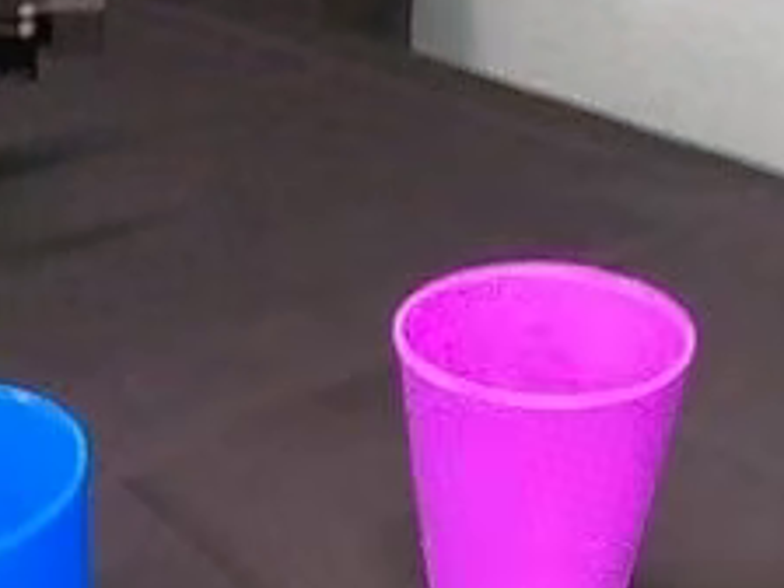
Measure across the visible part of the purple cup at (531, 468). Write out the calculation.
Real size ≈ 5.5 cm
Edge pixels: (406, 434), (652, 501)
Size in the image = √((652 − 406)² + (501 − 434)²) = 255 px
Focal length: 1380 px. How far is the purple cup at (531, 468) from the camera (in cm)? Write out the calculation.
Distance = focal length × real size / size in the image = 1380 × 5.5 / 255 = 29.8 cm
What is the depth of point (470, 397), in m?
0.275
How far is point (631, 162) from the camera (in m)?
0.594
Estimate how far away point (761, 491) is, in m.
0.386
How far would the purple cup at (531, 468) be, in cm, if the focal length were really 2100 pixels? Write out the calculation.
Distance = focal length × real size / size in the image = 2100 × 5.5 / 255 = 45.3 cm
